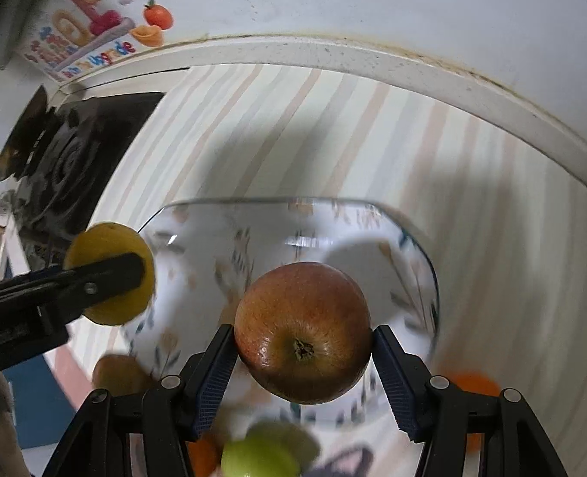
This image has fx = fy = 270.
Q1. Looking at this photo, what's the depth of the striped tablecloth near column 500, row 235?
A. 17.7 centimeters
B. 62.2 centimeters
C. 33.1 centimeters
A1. A

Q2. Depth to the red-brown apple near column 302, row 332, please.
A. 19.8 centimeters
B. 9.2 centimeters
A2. B

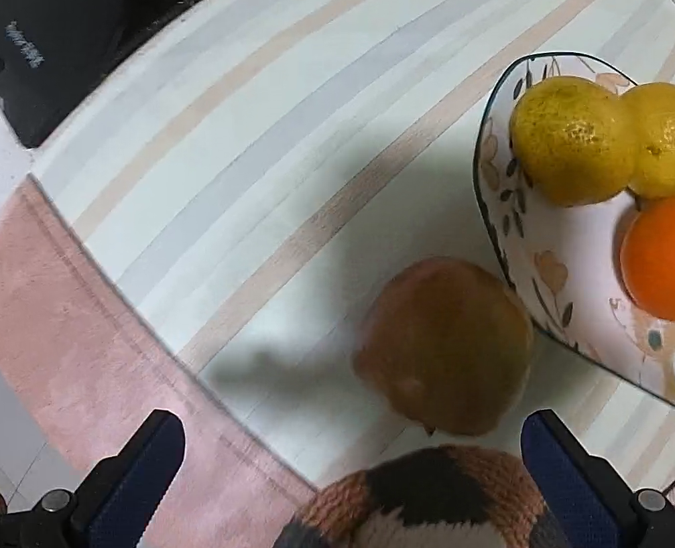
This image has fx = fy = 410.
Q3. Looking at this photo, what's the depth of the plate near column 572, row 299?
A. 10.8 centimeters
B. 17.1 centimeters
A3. B

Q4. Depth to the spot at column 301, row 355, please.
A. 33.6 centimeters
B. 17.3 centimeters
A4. B

